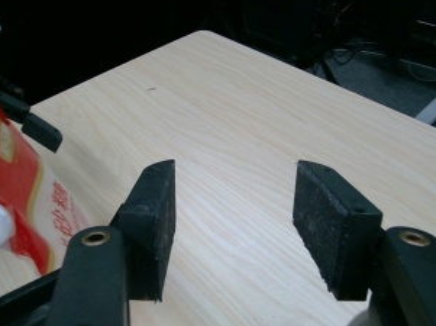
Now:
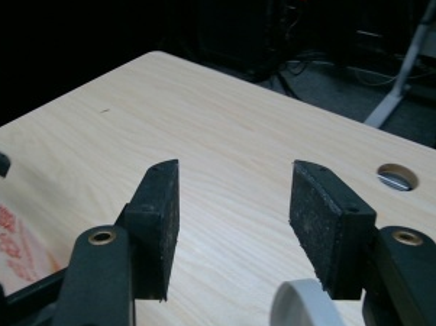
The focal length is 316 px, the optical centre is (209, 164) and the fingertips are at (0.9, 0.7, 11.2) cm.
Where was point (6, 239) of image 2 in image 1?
[60, 216]
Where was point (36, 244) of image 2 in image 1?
[85, 222]
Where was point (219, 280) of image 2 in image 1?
[264, 277]
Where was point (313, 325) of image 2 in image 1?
out of view
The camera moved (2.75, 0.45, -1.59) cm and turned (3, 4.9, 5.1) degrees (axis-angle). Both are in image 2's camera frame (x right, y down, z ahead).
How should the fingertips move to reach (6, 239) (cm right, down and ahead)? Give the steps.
In image 1: (60, 216)
Lens distortion: small
With the camera's turn undone = (60, 216) rotated by (-3, -4.9, -5.1) degrees = (30, 251)
Parallax in x = 30 - 6 = 24 px
Pixels from centre = 30 - 209 = -179 px
Depth = (focal length * move right - pixels from centre * move ahead) / parallax = (316 * 2.75 - (-179) * (-1.59)) / 24 = (869 - 284.61) / 24 = 584.39 / 24 = 24.3 cm
Right of the camera ≈ -15.8 cm
Down from the camera ≈ 5.8 cm
Offset = (right, down, depth) - fingertips = (-15.8, 5.8, 24.3) - (0.9, 0.7, 11.2) = (-16.7, 5.1, 13.1) cm
Would the fingertips close on that exact spot? no
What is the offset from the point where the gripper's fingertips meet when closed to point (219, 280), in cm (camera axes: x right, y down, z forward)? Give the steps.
In image 1: (264, 277)
Lens distortion: small
With the camera's turn undone = (264, 277) rotated by (-3, -4.9, -5.1) degrees = (248, 290)
Parallax in x = 248 - 219 = 29 px
Pixels from centre = 248 - 209 = 39 px
Depth = (focal length * move right - pixels from centre * move ahead) / parallax = (316 * 2.75 - 39 * (-1.59)) / 29 = (869 - (-62.01)) / 29 = 931.01 / 29 = 32.1 cm
Right of the camera = (x - centre x) * depth / focal length = (219 - 209) * 32.1 / 316 = 1.0 cm
Down from the camera = (y - centre y) * depth / focal length = (280 - 164) * 32.1 / 316 = 11.8 cm
Offset = (right, down, depth) - fingertips = (1.0, 11.8, 32.1) - (0.9, 0.7, 11.2) = (0.1, 11.1, 20.9) cm
Would the fingertips close on that exact spot? no
